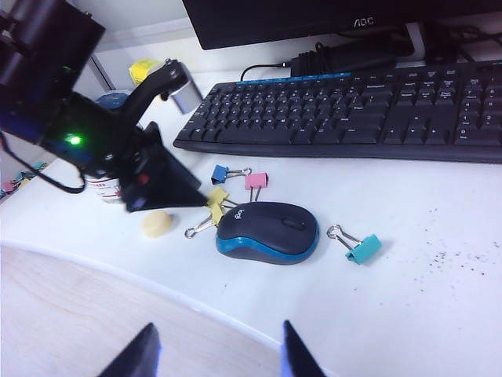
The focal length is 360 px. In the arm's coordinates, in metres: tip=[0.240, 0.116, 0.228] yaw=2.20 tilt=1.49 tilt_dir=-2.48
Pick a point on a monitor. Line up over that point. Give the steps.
Monitor: at (314, 20)
Spot straight below the gripper: below the picture
Offset right in the picture ≈ 0.066 m
Offset up in the picture ≈ 0.437 m
Picture right, in the arm's axes = (cos(yaw), sin(yaw)) = (cos(2.20), sin(2.20)) = (-0.589, 0.808)
Picture up, in the arm's axes = (-sin(yaw), cos(yaw)) = (-0.808, -0.589)
Move = offset right * picture right + offset up * picture up = 0.066 * (-0.589, 0.808) + 0.437 * (-0.808, -0.589) = (-0.392, -0.204) m
Target = tip + move = (0.240, 0.116) + (-0.392, -0.204) = (-0.152, -0.088) m
Distance to move = sqrt((-0.392)^2 + (-0.204)^2) = 0.442 m
Already lined up (within 0.02 m)? 0.442 >= 0.02, so no
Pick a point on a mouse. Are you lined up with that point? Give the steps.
Mouse: at (268, 232)
Spot straight below the gripper: below the picture
Offset right in the picture ≈ -0.021 m
Offset up in the picture ≈ 0.168 m
Picture right, in the arm's axes = (cos(yaw), sin(yaw)) = (cos(2.20), sin(2.20)) = (-0.589, 0.808)
Picture up, in the arm's axes = (-sin(yaw), cos(yaw)) = (-0.808, -0.589)
Move = offset right * picture right + offset up * picture up = -0.021 * (-0.589, 0.808) + 0.168 * (-0.808, -0.589) = (-0.123, -0.116) m
Target = tip + move = (0.240, 0.116) + (-0.123, -0.116) = (0.117, 0.000) m
Distance to move = sqrt((-0.123)^2 + (-0.116)^2) = 0.169 m
Lined up (within 0.02 m)? 0.169 >= 0.02, so no
